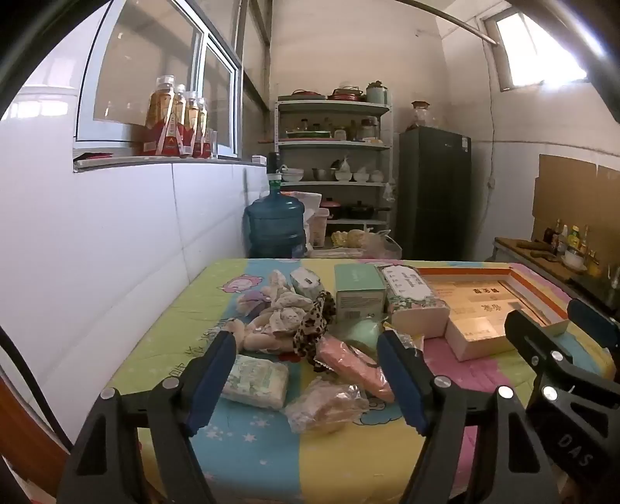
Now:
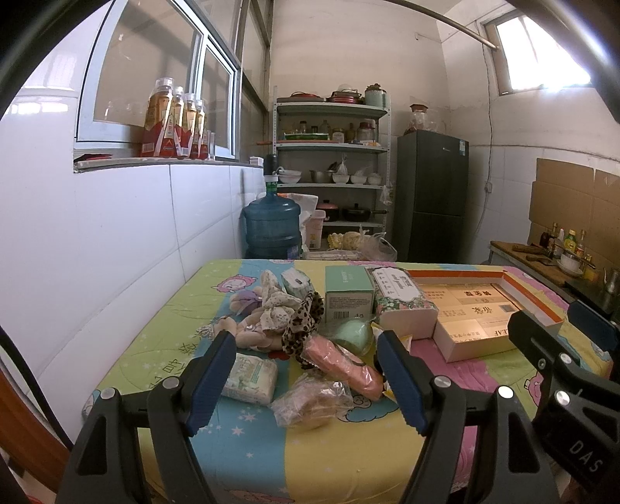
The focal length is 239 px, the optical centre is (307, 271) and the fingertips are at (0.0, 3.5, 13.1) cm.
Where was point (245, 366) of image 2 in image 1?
[255, 370]
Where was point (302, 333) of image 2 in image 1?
[314, 335]
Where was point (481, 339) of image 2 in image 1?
[492, 337]
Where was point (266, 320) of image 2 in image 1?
[276, 322]
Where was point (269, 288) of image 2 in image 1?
[278, 288]
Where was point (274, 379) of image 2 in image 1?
[286, 382]
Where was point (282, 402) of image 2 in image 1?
[296, 407]
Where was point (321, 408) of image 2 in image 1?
[337, 412]
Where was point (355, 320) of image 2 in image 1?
[367, 319]
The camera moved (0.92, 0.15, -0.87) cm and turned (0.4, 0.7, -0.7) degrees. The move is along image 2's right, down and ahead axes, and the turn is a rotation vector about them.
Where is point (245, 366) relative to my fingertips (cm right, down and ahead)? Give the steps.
In image 1: (255, 370)
Lens distortion: small
Without the rotation = (255, 370) rotated by (-0.4, -0.7, 0.7) degrees = (251, 372)
Disparity in x = 251 - 245 = 6 px, too small to triangulate
Depth by eye: about 23.4 cm
Right of the camera: about -6.7 cm
Down from the camera: about 10.2 cm
Offset = (right, down, depth) - fingertips = (-6.7, 10.2, 23.4) - (0.0, 3.5, 13.1) = (-6.7, 6.7, 10.3) cm
Is that point where the fingertips would close? no
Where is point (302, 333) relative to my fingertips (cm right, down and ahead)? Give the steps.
In image 1: (314, 335)
Lens distortion: small
Without the rotation = (314, 335) rotated by (-0.4, -0.7, 0.7) degrees = (310, 337)
Disparity in x = 310 - 302 = 8 px, too small to triangulate
Depth by eye: about 24.6 cm
Right of the camera: about -0.6 cm
Down from the camera: about 6.6 cm
Offset = (right, down, depth) - fingertips = (-0.6, 6.6, 24.6) - (0.0, 3.5, 13.1) = (-0.6, 3.1, 11.5) cm
Is that point where the fingertips would close? no
